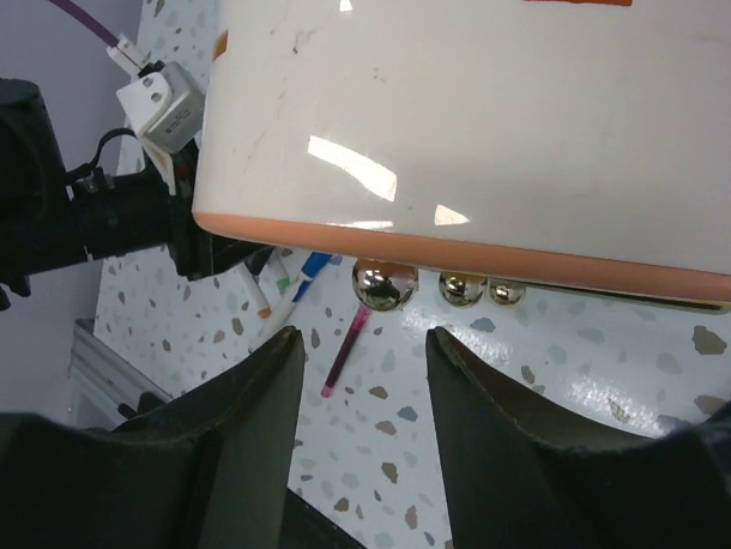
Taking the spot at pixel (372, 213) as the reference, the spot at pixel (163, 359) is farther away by 47.8 centimetres.
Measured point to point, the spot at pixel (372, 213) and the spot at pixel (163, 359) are 55.5 centimetres apart.
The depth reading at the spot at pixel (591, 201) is 10.0 centimetres.
